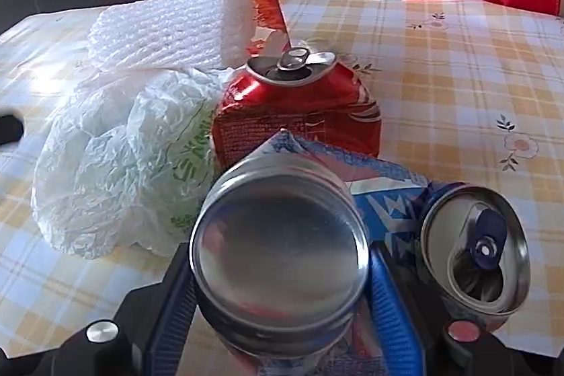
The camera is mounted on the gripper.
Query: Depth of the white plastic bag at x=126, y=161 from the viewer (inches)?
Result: I'd say 9.6 inches.
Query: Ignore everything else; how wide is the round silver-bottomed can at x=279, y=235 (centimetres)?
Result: Looks like 5.3 centimetres.
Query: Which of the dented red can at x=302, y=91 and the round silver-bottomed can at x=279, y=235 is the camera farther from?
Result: That's the dented red can.
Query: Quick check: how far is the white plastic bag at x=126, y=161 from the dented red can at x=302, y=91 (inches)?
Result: ~4.6 inches
